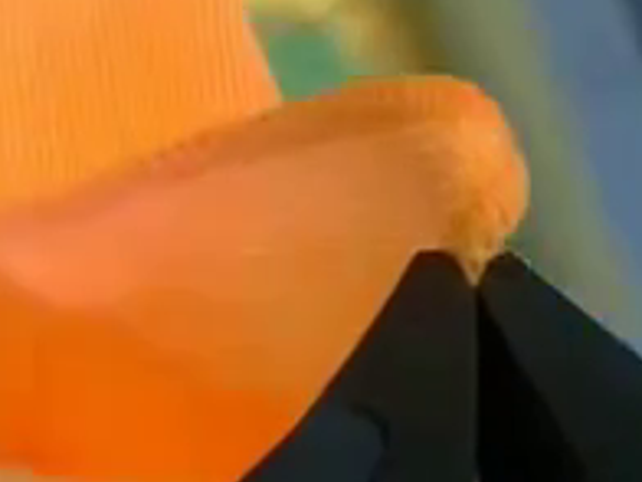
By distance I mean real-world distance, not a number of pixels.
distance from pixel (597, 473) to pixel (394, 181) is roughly 67 millimeters
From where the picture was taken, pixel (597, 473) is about 65 millimeters away.
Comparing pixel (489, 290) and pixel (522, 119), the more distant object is pixel (522, 119).
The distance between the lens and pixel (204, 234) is 154 millimeters.
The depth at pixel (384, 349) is 84 millimeters.
